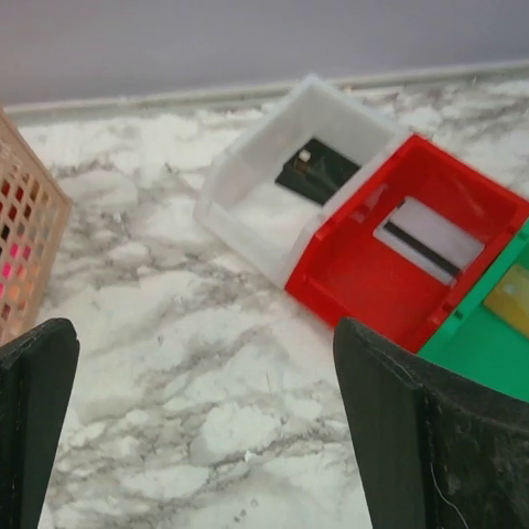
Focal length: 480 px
1. What is the longest measurement of the adjoining white bin (cm)?
18.7 cm
2. Distance of the adjoining white bin from the lens (cm)?
50.0 cm
